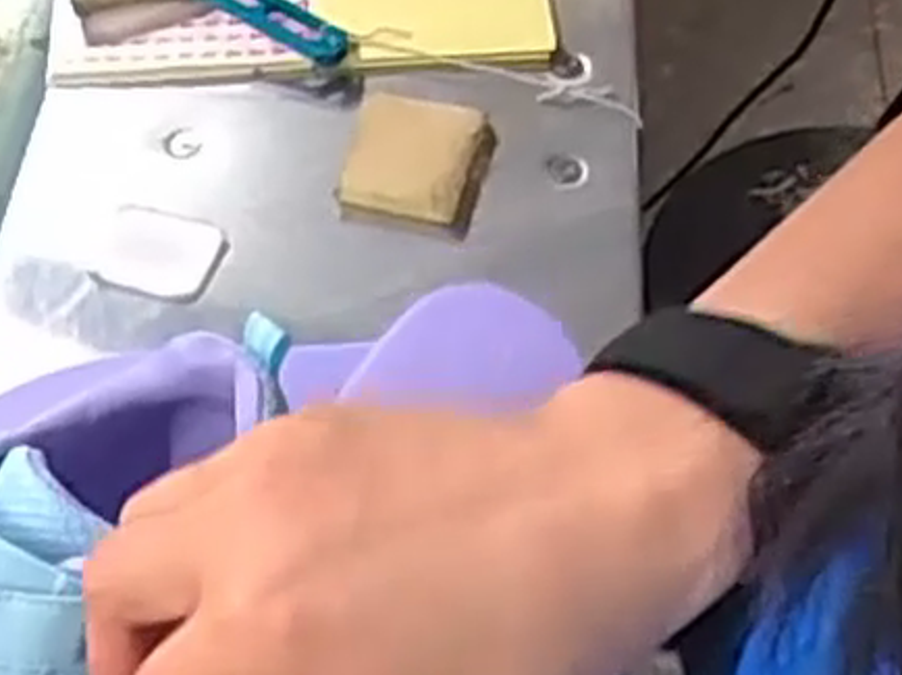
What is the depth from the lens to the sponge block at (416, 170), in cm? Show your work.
Edge pixels: (347, 147), (484, 174)
Real size across the line of sight ≈ 5.4 cm
Size in the image = √((484 - 347)² + (174 - 147)²) = 140 px
Focal length ≈ 1470 px
Distance = focal length × real size / size in the image = 1470 × 5.4 / 140 = 56.7 cm
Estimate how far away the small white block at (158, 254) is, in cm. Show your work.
Edge pixels: (98, 236), (216, 272)
Real size across the line of sight ≈ 4.6 cm
Size in the image = √((216 - 98)² + (272 - 236)²) = 123 px
Distance = focal length × real size / size in the image = 1470 × 4.6 / 123 = 55.0 cm
